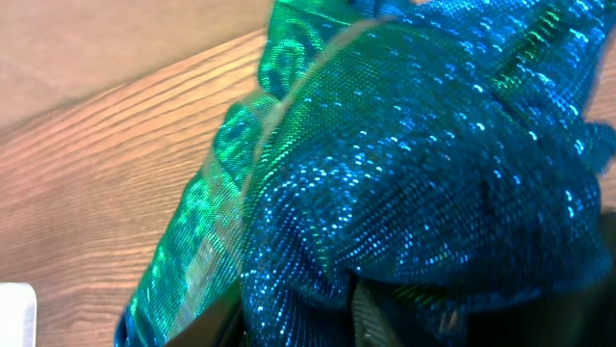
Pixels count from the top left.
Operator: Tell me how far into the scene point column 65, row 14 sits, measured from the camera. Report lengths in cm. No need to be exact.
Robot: 19
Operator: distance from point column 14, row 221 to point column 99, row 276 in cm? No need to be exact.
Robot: 11
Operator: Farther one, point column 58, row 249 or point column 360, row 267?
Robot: point column 58, row 249
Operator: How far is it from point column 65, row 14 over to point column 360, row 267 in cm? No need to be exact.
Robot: 23
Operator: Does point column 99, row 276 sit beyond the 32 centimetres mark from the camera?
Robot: No
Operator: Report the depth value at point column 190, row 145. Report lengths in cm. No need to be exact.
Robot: 21
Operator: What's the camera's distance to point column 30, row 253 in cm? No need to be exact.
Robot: 24
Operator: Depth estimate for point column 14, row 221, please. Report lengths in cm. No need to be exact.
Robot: 25
